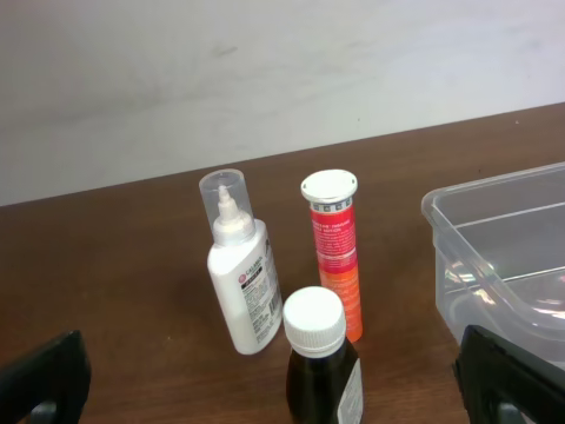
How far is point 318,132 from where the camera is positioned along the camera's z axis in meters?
0.61

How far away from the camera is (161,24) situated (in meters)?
0.52

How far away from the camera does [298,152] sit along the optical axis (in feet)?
2.03

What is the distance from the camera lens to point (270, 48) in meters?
0.55

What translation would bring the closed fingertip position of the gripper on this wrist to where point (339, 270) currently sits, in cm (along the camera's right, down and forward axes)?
(4.0, 0.4, 15.7)

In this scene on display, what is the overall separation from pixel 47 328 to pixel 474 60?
651 millimetres

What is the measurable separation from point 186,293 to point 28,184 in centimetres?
43.3

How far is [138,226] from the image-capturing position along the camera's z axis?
50.1cm

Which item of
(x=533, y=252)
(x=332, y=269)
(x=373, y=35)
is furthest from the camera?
(x=373, y=35)

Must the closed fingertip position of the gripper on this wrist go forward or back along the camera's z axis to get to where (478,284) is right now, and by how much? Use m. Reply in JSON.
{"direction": "forward", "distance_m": 0.114}

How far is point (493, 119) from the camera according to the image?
1.966 feet

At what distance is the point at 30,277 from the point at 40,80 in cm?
29.4

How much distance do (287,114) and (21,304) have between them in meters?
0.43

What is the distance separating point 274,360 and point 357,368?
10.5 centimetres

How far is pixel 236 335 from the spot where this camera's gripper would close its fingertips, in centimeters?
20.4

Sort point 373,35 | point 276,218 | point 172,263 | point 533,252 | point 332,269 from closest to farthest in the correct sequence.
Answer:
1. point 332,269
2. point 533,252
3. point 172,263
4. point 276,218
5. point 373,35

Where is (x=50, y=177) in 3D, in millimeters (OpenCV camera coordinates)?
(-384, -58, 622)

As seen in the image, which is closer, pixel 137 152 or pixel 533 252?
pixel 533 252

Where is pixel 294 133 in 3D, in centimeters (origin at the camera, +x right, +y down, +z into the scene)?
(1.9, -12.5, 61.1)

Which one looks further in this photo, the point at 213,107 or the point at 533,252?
the point at 213,107

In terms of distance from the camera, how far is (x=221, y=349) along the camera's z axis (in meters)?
0.31

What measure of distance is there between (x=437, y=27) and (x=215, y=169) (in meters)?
0.39

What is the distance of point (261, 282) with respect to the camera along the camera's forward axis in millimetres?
273

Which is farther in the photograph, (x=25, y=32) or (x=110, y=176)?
(x=110, y=176)

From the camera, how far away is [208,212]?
0.825ft

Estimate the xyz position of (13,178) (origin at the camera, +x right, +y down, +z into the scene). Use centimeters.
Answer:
(-44.4, -5.6, 61.9)

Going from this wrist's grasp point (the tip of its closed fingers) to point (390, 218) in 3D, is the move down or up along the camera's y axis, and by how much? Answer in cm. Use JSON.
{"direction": "up", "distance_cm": 2.7}
